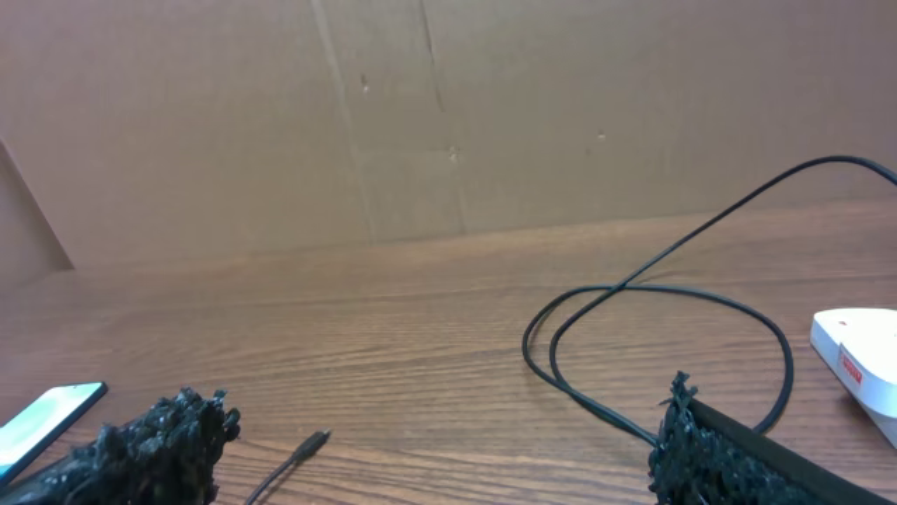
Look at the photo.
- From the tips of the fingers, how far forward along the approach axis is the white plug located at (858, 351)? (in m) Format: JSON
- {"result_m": 0.149}
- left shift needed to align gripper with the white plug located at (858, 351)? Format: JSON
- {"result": false}
